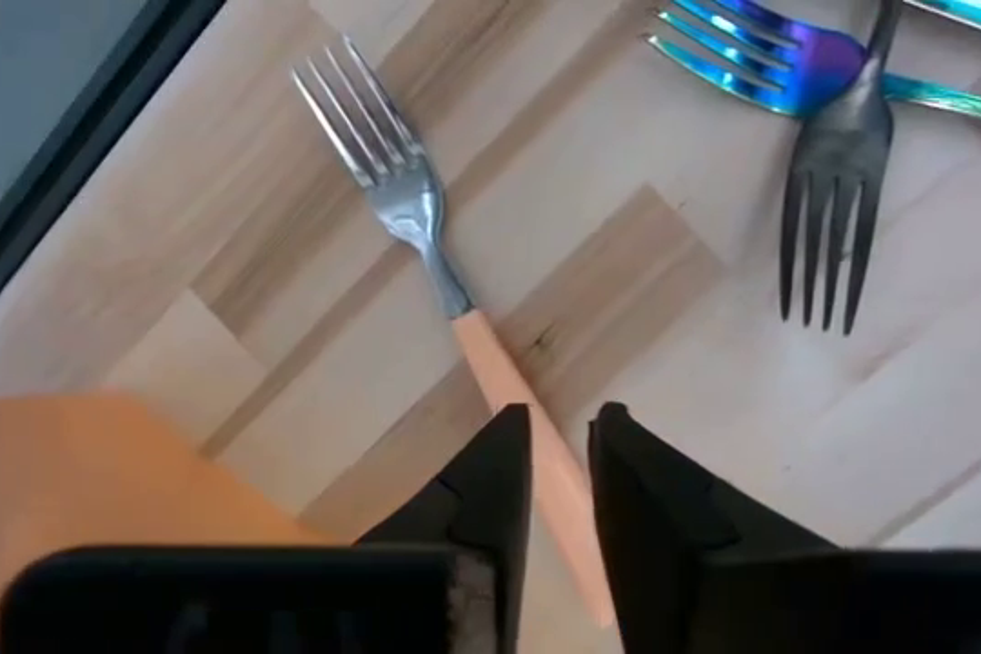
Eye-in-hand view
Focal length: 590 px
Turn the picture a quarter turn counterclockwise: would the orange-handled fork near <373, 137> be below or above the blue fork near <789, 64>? Below
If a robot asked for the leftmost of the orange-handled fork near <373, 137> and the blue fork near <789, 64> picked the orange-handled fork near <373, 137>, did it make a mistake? No
